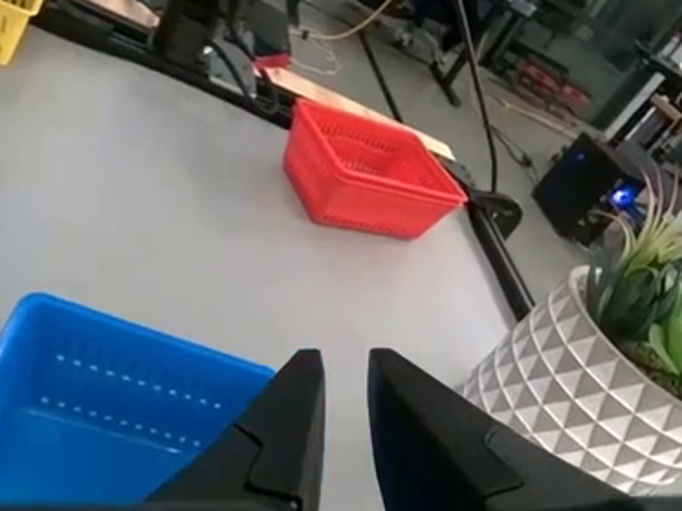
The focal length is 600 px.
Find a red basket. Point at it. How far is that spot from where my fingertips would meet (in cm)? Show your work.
Where the fingertips would meet: pixel (360, 383), depth: about 10.9 cm
Red basket: pixel (373, 184), depth: about 48.7 cm
Ahead = object depth - fingertip depth = 48.7 - 10.9 = 37.8 cm
Right of the fingertips: about 4.7 cm
Down from the fingertips: about -9.8 cm
Distance = sqrt(ahead^2 + right^2 + down^2) = sqrt(37.8^2 + 4.7^2 + (-9.8)^2) = 39.3 cm
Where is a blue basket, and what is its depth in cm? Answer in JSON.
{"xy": [105, 400], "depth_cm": 26.0}
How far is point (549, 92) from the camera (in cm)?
451.8
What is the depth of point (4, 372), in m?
0.216
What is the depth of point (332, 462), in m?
0.331
